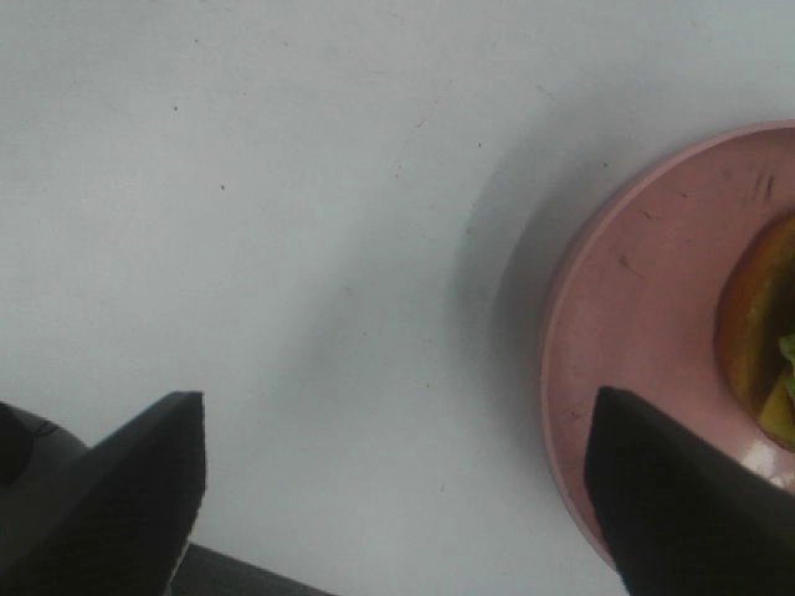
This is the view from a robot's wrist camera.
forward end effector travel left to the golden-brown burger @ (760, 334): 0.110 m
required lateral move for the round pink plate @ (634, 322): right
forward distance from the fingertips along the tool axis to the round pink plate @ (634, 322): 0.140 m
